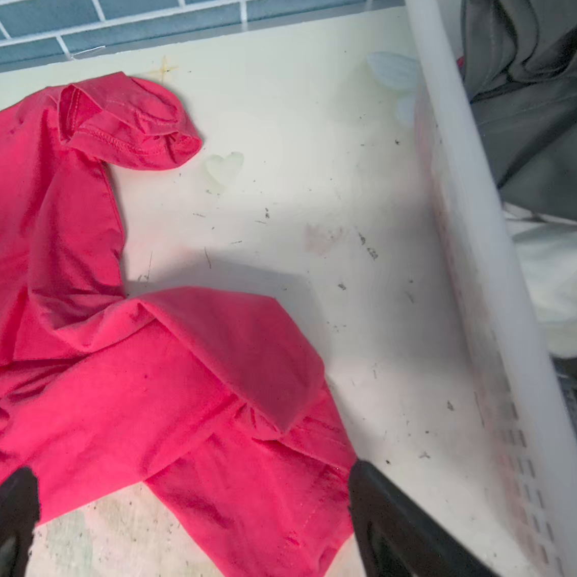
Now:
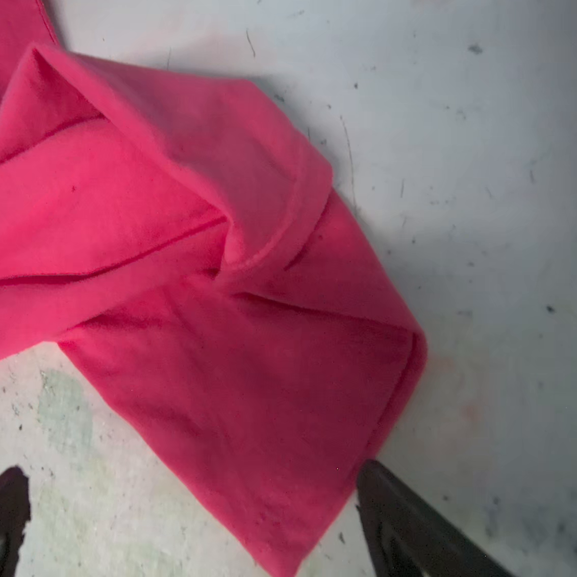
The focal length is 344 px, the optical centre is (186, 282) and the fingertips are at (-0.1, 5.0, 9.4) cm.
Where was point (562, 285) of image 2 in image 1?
[393, 446]
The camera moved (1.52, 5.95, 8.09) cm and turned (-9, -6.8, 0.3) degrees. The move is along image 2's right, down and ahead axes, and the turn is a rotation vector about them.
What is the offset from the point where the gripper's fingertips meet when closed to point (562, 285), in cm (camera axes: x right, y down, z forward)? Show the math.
Same point in image 1: (393, 446)
Lens distortion: small
With the camera's turn undone = (393, 446) rotated by (9, 6.8, -0.3) degrees = (438, 393)
Disparity in x = 438 - 562 = -124 px
Pixels from centre = 438 - 186 = 252 px
Depth = (focal length · move right - pixels from centre · move ahead) / disparity = (344 · 1.52 - 252 · 8.09) / (-124) = (522.88 - 2038.68) / (-124) = -1515.8 / (-124) = 12.2 cm
Right of the camera = (x - centre x) · depth / focal length = (562 - 186) · 12.2 / 344 = 13.3 cm
Down from the camera = (y - centre y) · depth / focal length = (285 - 282) · 12.2 / 344 = 0.1 cm
From the fingertips = (right, down, depth) - fingertips = (13.3, 0.1, 12.2) - (-0.1, 5.0, 9.4) = (13.4, -4.9, 2.8) cm
Is that point where the fingertips would close? no
